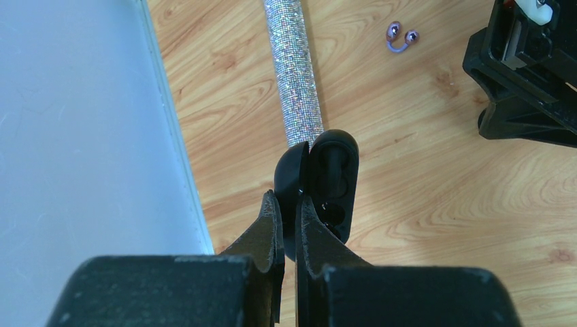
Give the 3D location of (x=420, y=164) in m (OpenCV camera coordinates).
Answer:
(0.120, -0.002, 0.278)

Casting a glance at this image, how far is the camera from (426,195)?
0.904 feet

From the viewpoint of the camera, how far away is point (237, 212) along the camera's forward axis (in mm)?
370

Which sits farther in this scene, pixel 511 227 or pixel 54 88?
pixel 54 88

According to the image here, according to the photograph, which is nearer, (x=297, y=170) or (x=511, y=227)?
(x=297, y=170)

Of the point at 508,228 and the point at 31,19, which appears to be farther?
the point at 31,19

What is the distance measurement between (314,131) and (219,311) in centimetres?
27.1

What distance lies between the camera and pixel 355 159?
0.139 metres

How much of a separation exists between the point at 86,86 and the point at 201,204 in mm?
216

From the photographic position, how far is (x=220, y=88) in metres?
0.386

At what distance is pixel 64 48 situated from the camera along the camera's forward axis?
376 millimetres

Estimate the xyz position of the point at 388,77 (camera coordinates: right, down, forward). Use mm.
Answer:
(95, -89, 293)

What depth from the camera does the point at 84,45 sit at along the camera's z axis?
1.314 ft

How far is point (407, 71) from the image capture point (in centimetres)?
28.5

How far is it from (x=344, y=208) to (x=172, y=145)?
39.4cm

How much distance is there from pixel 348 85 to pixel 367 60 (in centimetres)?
3.1

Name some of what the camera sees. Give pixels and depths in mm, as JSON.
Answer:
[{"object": "glittery silver rod", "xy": [294, 75], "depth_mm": 299}, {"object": "charging case", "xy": [335, 182], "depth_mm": 139}]

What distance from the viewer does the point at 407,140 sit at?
28.4 cm
